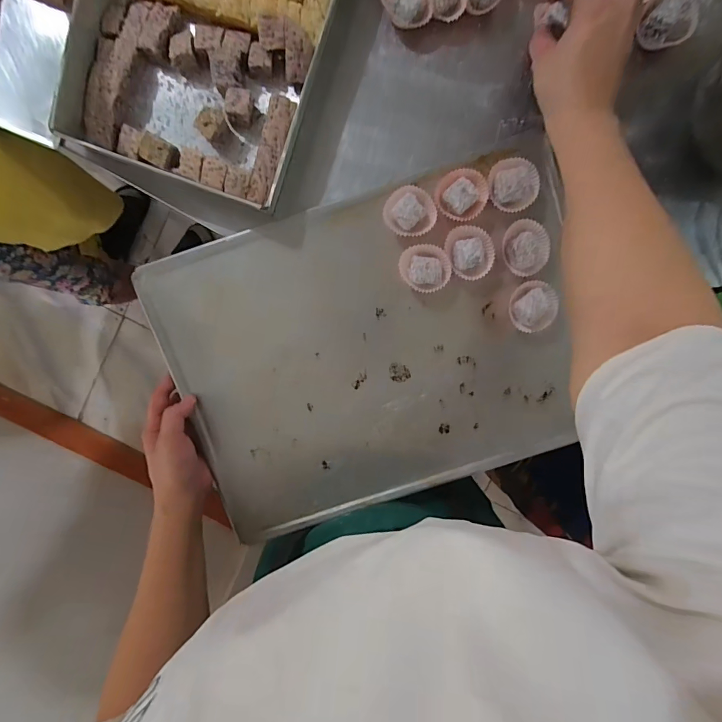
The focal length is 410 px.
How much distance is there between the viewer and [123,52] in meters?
0.387

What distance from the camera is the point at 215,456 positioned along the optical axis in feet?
1.500

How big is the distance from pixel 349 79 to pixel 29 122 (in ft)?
1.076

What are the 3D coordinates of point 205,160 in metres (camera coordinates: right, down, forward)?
(-0.149, -0.193, 0.397)

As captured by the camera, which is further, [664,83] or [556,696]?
[664,83]

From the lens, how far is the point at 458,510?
0.472 meters

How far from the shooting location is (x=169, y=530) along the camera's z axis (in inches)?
15.72

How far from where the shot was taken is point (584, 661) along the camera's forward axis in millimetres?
152

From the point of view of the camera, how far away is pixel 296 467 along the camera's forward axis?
18.35 inches

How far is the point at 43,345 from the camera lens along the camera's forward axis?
1.225m

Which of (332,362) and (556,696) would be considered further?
(332,362)

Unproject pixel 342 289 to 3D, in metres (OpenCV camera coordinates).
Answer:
(-0.020, -0.076, 0.441)

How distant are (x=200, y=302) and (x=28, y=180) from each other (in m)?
0.249

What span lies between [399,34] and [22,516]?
41.33 inches

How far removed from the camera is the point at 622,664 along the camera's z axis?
0.145 m

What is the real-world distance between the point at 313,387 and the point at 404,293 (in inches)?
5.64

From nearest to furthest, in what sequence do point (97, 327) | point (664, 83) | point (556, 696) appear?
point (556, 696), point (664, 83), point (97, 327)

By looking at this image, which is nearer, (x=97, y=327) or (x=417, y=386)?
(x=417, y=386)

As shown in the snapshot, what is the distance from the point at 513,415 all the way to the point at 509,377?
4.3 centimetres

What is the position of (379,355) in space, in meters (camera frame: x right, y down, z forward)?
(0.020, -0.006, 0.452)

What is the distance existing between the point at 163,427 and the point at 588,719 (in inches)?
15.54

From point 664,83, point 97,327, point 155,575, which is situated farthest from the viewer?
point 97,327

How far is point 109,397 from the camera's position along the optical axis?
122.7 centimetres
